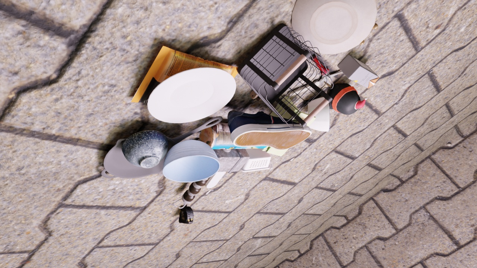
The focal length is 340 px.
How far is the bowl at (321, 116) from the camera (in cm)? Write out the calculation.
Edge pixels: (319, 97), (319, 131)
True size ≈ 11.0 cm
Size in pixels = 131 − 97 = 34 px
Distance from the camera = focal length × true size ÷ size in pixels = 340 × 11.0 ÷ 34 = 110.0 cm
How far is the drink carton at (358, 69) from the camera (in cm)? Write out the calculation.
Edge pixels: (340, 61), (375, 82)
True size ≈ 12.7 cm
Size in pixels = √((375 − 340)² + (82 − 61)²) = 41 px
Distance from the camera = focal length × true size ÷ size in pixels = 340 × 12.7 ÷ 41 = 105.3 cm
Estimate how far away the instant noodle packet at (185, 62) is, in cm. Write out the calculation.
Edge pixels: (131, 100), (236, 69)
True size ≈ 25.6 cm
Size in pixels = √((236 − 131)² + (100 − 69)²) = 109 px
Distance from the camera = focal length × true size ÷ size in pixels = 340 × 25.6 ÷ 109 = 79.9 cm
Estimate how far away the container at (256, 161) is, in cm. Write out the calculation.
Edge pixels: (241, 168), (269, 168)
True size ≈ 9.5 cm
Size in pixels = 269 − 241 = 28 px
Distance from the camera = focal length × true size ÷ size in pixels = 340 × 9.5 ÷ 28 = 115.4 cm
